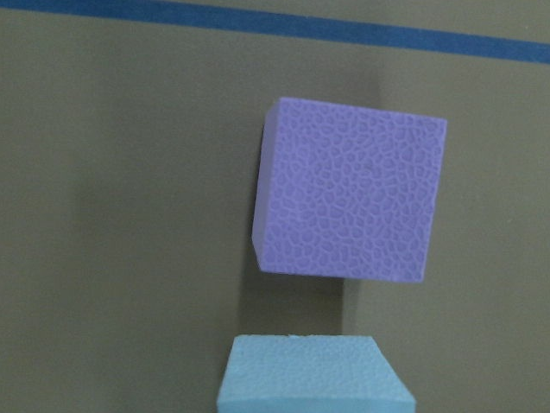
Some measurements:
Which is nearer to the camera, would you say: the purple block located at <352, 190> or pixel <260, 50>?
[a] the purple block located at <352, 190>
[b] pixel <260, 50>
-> [a] the purple block located at <352, 190>
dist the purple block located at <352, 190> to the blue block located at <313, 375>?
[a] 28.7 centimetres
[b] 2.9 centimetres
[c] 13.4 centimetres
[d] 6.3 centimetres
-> [d] 6.3 centimetres
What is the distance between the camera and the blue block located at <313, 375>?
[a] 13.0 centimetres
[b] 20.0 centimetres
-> [a] 13.0 centimetres
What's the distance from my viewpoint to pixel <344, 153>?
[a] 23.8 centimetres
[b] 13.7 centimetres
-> [b] 13.7 centimetres
